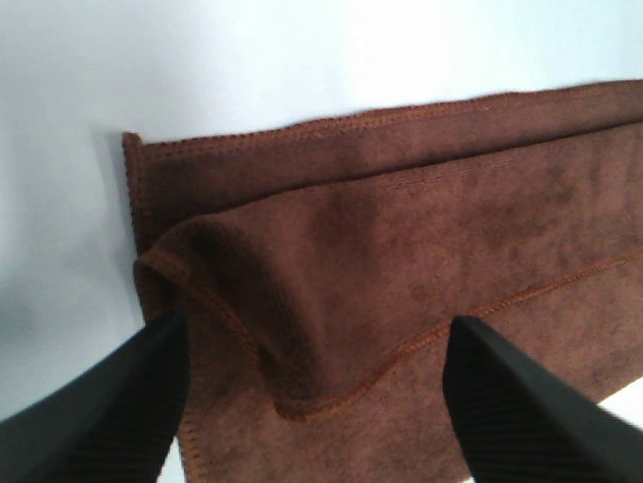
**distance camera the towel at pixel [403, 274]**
18.9 centimeters.

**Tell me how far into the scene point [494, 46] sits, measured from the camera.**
20.3 centimeters.

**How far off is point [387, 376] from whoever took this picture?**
19.1 centimeters.

